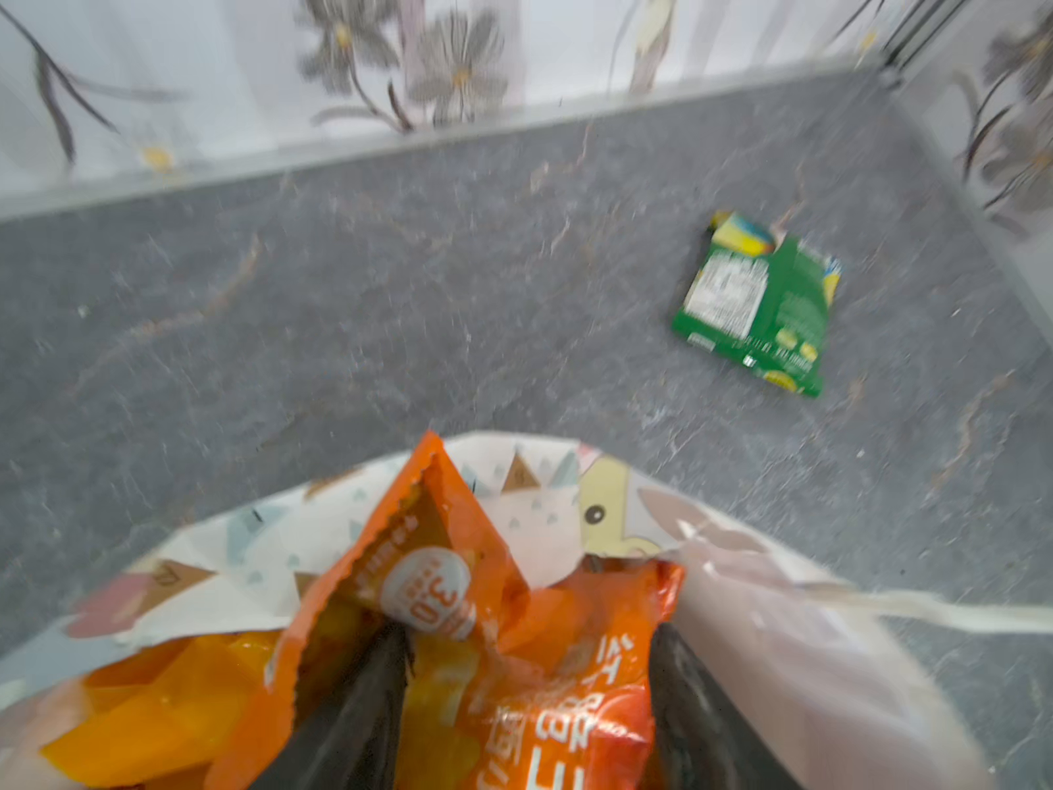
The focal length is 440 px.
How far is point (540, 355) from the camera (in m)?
0.39
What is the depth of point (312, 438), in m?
0.34
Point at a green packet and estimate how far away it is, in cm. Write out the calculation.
Position in the image: (753, 314)
Opposite edges: (696, 275), (826, 327)
Span in the image = √((826 - 696)² + (327 - 275)²) = 140 px
Actual span ≈ 12.3 cm
Depth = focal length × actual span / span in the image = 440 × 12.3 / 140 = 38.7 cm
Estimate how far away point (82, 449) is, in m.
0.32
